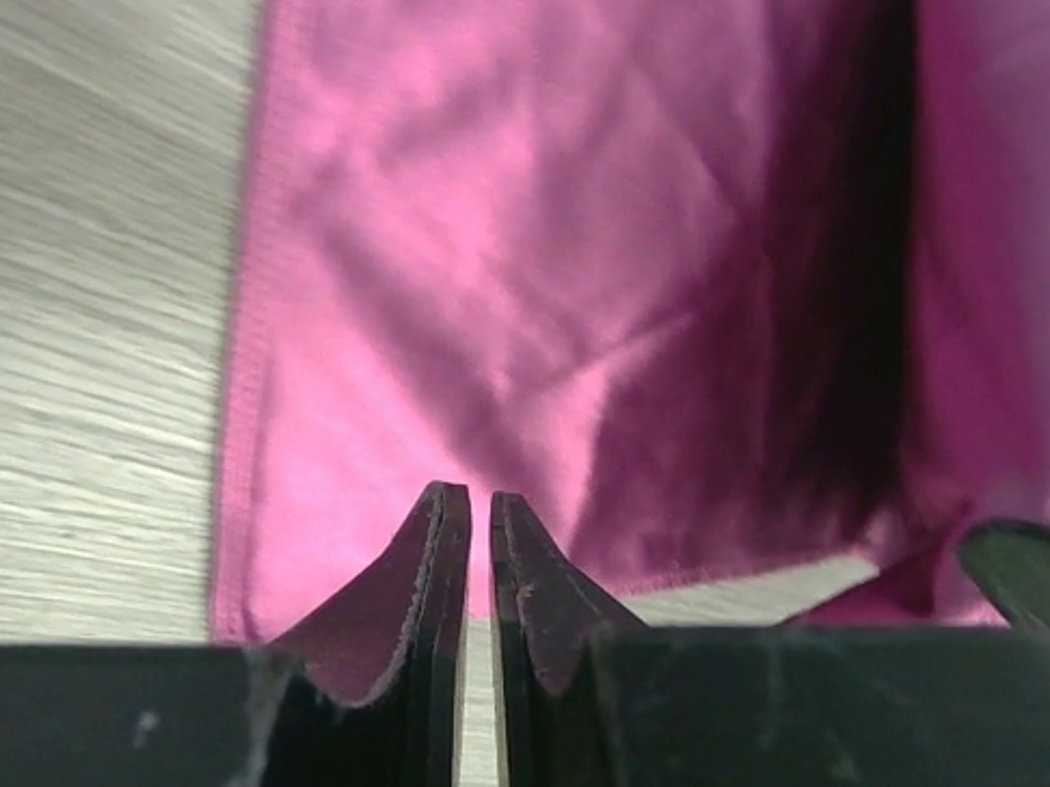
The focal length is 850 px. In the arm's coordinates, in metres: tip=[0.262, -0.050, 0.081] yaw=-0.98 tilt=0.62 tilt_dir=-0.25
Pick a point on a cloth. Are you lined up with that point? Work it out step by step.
Cloth: pixel (720, 215)
Spot straight below the gripper: (342, 355)
Gap right in the picture ~ 0.115 m
Gap up in the picture ~ 0.020 m
Picture right, in the arm's axes = (cos(yaw), sin(yaw)) = (cos(-0.98), sin(-0.98)) = (0.557, -0.830)
Picture up, in the arm's axes = (-sin(yaw), cos(yaw)) = (0.830, 0.557)
Move = gap right * picture right + gap up * picture up = 0.115 * (0.557, -0.830) + 0.020 * (0.830, 0.557) = (0.081, -0.084) m
Target = tip + move = (0.262, -0.050) + (0.081, -0.084) = (0.343, -0.134) m
Distance to move = sqrt(0.081**2 + (-0.084)**2) = 0.117 m
Lined up (within 0.02 m)? 0.117 >= 0.02, so no
